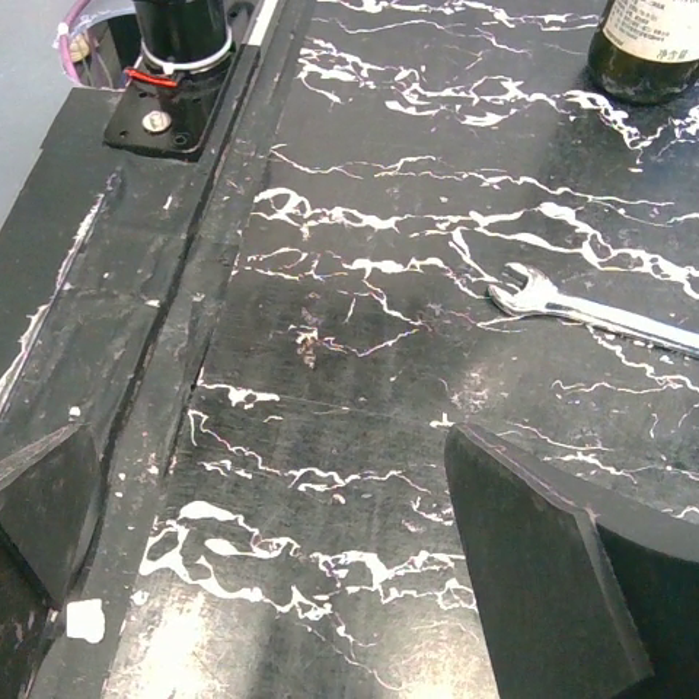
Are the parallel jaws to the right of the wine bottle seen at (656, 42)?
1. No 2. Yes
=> 1.
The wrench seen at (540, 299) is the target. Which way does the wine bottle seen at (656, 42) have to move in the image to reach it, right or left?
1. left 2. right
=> 1.
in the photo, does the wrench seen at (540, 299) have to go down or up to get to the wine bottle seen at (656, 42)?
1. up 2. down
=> 1.
